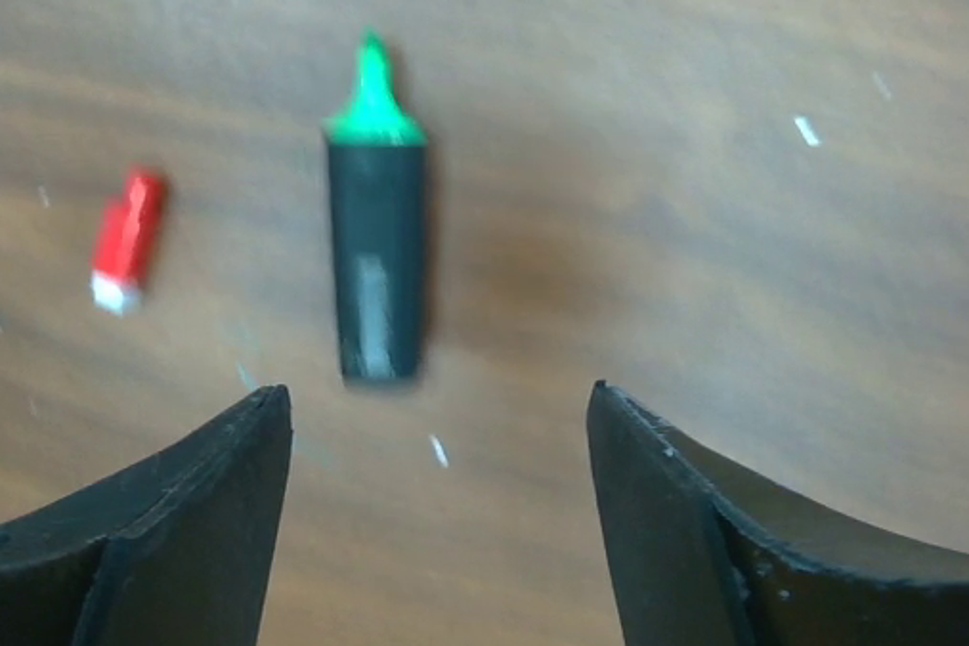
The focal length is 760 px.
<question>Can u tell how long the red pen cap at <125, 239> is
Use a full sentence.</question>
<answer>In the real world, the longest dimension of the red pen cap at <125, 239> is about 45 mm.</answer>
